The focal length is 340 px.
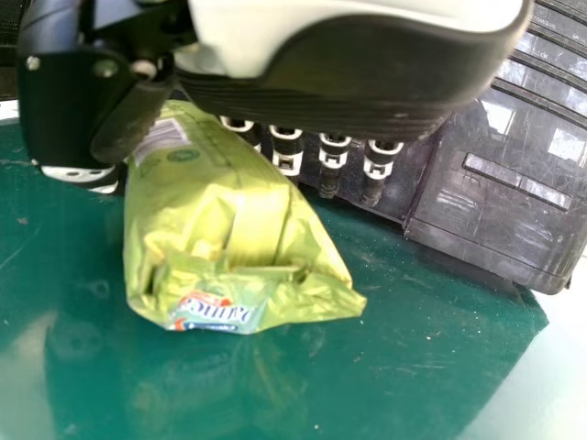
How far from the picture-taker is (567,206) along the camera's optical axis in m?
0.144

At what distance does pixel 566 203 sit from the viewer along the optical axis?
0.144 metres

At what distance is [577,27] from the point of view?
0.123m

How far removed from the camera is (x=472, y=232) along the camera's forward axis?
0.552 ft

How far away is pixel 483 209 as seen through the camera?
164 mm

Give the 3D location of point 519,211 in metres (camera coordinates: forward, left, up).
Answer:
(0.156, -0.113, -0.007)

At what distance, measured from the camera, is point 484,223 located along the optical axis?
0.165 m

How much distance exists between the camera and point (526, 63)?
0.139 metres

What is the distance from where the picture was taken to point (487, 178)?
0.525 feet

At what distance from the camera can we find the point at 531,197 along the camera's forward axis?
0.152 metres

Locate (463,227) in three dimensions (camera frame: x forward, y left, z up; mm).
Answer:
(170, -85, -16)
